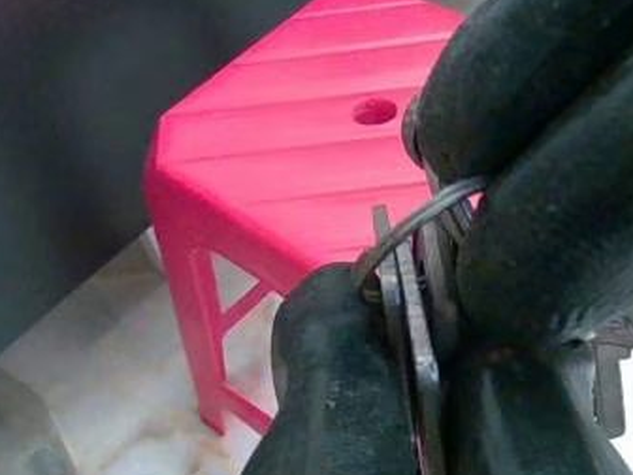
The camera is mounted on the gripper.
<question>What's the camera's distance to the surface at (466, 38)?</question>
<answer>75 mm</answer>
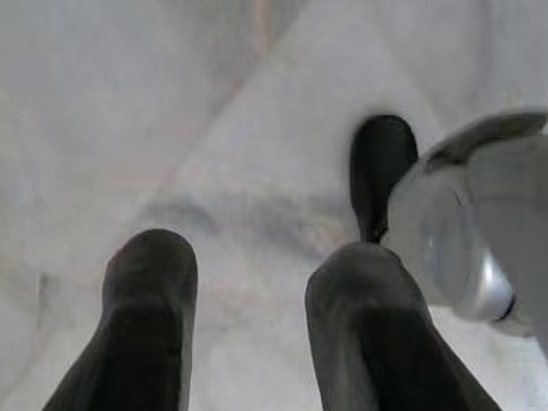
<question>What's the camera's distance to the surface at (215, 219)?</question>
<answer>627 mm</answer>
